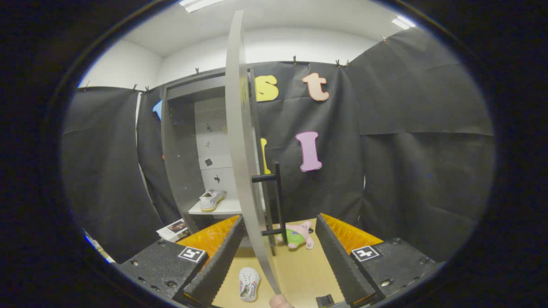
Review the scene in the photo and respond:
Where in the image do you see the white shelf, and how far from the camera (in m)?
(223,208), 0.517 m

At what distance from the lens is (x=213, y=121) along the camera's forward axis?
0.74 m

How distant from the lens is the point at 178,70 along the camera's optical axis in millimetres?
946

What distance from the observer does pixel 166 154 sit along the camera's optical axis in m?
0.45

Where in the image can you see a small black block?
(325,300)

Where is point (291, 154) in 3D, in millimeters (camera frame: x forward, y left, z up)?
(983, -113, -6)

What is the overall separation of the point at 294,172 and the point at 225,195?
0.49m

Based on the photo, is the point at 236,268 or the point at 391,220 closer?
the point at 236,268

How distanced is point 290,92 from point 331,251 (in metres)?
1.08

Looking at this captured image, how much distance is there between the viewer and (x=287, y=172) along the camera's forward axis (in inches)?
38.65

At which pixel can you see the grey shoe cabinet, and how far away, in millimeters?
(180, 148), 564 millimeters

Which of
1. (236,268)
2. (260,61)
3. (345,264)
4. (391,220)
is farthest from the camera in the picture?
(260,61)

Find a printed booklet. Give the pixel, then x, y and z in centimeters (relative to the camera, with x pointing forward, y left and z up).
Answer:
[175, 228], at (63.3, 59.3, -49.3)

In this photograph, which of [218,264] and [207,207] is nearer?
[218,264]

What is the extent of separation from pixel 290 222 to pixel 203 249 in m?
0.93

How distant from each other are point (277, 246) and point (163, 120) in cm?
83.9

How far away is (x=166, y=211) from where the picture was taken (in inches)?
31.37

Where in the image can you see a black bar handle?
(279,199)

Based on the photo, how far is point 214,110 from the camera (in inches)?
29.05

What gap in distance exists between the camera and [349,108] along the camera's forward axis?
0.98 m

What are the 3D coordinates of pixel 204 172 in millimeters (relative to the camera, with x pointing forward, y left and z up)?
(743, 377, -108)

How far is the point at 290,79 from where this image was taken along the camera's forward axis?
989 mm
